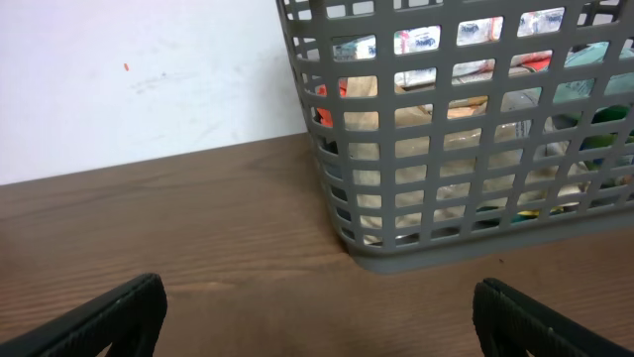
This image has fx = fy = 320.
what is distance between the surface at 140,249 and the surface at 513,303
Tell me briefly. Estimated: 40.9 cm.
Give me the depth of the surface at 22,320. Answer in a sentence. It's 31.3 cm away.
Distance between the surface at 488,185 and the surface at 447,227 please
Tell me briefly. About 4.7 cm apart.
how far apart the surface at 22,320 and the surface at 594,49
Tell me briefly. approx 52.6 cm
Find the difference in distance from the camera, the surface at 140,249 versus the surface at 513,303. Answer in a sentence. It's 30.9 cm deeper.
is the camera less than 45 cm away from the surface at 488,185 Yep.
